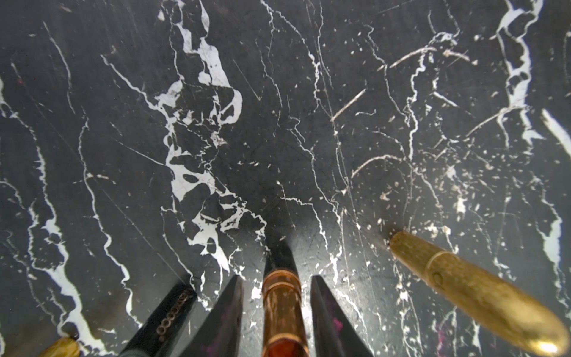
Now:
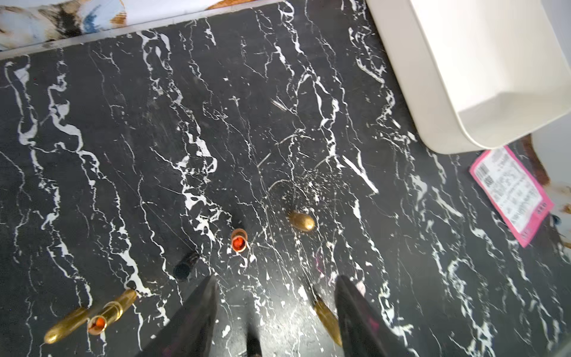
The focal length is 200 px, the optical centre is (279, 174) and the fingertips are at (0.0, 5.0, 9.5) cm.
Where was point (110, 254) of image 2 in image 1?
[32, 269]
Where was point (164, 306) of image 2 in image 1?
out of view
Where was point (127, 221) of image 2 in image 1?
[60, 209]
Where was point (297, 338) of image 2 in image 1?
out of view
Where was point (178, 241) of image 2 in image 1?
[157, 261]
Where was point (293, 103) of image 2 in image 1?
out of view
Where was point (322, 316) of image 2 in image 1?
out of view
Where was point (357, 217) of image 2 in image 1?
[552, 258]
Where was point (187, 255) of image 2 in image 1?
[174, 291]
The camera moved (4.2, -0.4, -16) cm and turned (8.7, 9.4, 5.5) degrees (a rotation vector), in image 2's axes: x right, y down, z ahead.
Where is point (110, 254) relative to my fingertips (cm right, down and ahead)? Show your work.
In image 1: (32, 269)
Lens distortion: small
Without the rotation = (32, 269) rotated by (-8.7, -9.4, -5.5) degrees = (-98, 383)
Parallax in x = -98 − 110 = -208 px
Pixels from centre = -98 − 279 = -377 px
Depth = (focal length × move right − pixels from centre × move ahead) / parallax = (200 × 4.2 − (-377) × (-16)) / (-208) = (840 − 6032) / (-208) = -5192 / (-208) = 25.0 cm
Right of the camera ≈ -21.1 cm
Down from the camera ≈ 9.5 cm
From the fingertips = (right, down, depth) − fingertips = (-21.1, 9.5, 25.0) − (0.0, 5.0, 9.5) = (-21.1, 4.5, 15.5) cm
Between the fingers? no
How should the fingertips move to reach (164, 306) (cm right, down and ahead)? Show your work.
In image 1: out of view, so can't triangulate
Depth ≈ 25.4 cm
Right of the camera ≈ -14.6 cm
Down from the camera ≈ 15.7 cm
From the fingertips = (right, down, depth) − fingertips = (-14.6, 15.7, 25.4) − (0.0, 5.0, 9.5) = (-14.6, 10.7, 15.9) cm
Between the fingers? no
